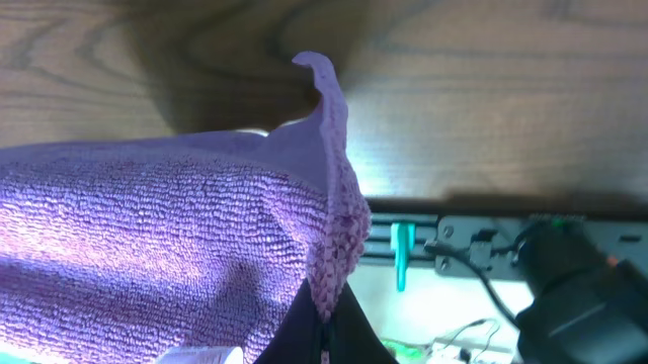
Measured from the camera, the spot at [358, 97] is 30.6 centimetres away.
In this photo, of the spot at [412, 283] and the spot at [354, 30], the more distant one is the spot at [412, 283].
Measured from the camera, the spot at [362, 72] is 29.7 centimetres away.
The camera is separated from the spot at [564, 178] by 29.6 centimetres.
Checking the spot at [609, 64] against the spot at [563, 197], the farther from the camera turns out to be the spot at [563, 197].
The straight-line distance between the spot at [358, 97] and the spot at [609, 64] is 19.8 centimetres.
